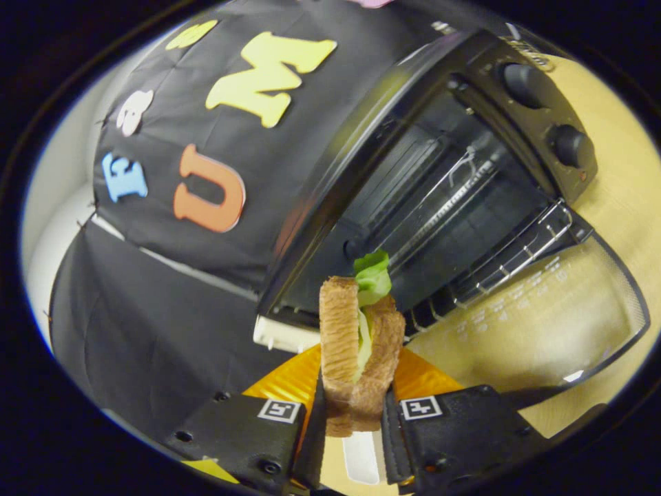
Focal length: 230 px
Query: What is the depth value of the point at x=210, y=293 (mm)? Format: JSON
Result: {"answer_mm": 763}
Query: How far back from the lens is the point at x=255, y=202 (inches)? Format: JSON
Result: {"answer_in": 25.3}
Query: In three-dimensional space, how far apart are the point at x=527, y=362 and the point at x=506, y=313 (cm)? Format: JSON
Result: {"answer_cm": 6.8}
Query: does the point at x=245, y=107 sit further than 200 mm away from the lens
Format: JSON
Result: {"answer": true}
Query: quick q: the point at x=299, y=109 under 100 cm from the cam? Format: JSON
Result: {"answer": true}
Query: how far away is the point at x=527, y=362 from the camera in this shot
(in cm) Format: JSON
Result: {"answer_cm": 11.5}
